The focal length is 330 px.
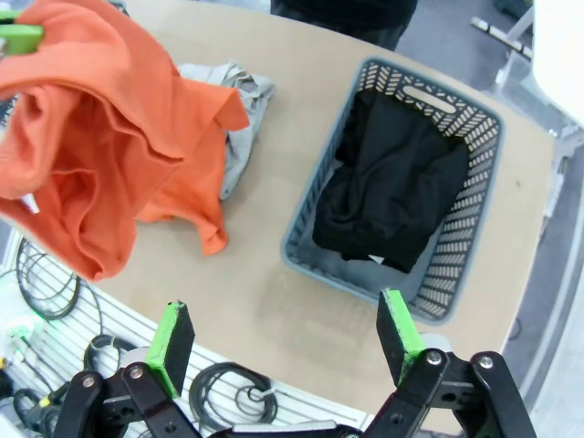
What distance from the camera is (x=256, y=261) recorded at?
1.650 ft

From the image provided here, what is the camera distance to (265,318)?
1.619 ft

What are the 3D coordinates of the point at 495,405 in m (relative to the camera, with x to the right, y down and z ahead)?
(0.054, 0.047, 0.068)

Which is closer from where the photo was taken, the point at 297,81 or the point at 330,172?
the point at 330,172

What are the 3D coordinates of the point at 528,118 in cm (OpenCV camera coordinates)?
(120.2, -56.3, 132.1)

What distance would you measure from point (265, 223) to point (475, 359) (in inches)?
17.17

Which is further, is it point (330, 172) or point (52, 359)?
point (52, 359)

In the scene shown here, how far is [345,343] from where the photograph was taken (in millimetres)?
483

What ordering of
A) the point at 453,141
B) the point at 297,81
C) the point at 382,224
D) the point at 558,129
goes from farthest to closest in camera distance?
the point at 558,129, the point at 297,81, the point at 453,141, the point at 382,224

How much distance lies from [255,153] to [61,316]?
607mm

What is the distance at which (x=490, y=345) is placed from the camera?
18.38 inches

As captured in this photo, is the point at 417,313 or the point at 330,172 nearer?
the point at 417,313

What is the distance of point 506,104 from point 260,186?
1.47 m

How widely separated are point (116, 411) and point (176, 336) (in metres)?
0.04

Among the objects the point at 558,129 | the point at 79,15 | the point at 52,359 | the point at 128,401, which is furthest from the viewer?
the point at 558,129

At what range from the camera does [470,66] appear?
1.44 meters

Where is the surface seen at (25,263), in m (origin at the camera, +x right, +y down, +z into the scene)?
(-0.702, 0.090, 0.669)

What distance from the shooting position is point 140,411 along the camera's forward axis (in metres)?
0.07

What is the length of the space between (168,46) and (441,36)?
1549mm

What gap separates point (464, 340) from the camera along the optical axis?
18.56 inches

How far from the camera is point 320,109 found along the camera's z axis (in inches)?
20.58

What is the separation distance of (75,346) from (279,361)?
0.53 meters

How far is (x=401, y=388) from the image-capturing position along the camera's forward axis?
0.260 feet
